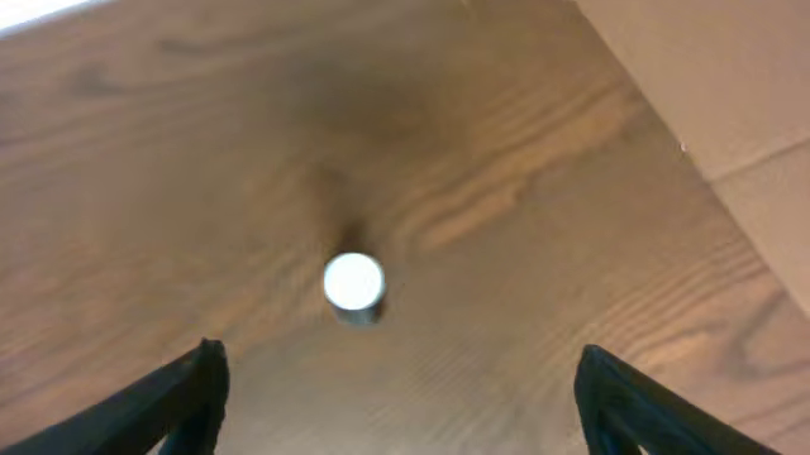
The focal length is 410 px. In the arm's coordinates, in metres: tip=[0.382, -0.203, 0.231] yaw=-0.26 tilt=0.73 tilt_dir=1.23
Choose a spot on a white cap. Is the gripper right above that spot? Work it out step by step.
White cap: pixel (352, 273)
Spot straight below the gripper: (379, 357)
Error right in the image ~ -0.019 m
Error up in the image ~ 0.048 m
Image right, in the arm's axes = (cos(yaw), sin(yaw)) = (cos(-0.26), sin(-0.26)) = (0.966, -0.257)
Image up, in the arm's axes = (-sin(yaw), cos(yaw)) = (0.257, 0.966)
Move = error right * image right + error up * image up = -0.019 * (0.966, -0.257) + 0.048 * (0.257, 0.966) = (-0.006, 0.051) m
Target = tip + move = (0.382, -0.203) + (-0.006, 0.051) = (0.376, -0.152) m
Length of the move = sqrt((-0.006)**2 + 0.051**2) = 0.051 m
Lined up (within 0.02 m)? 0.051 >= 0.02, so no
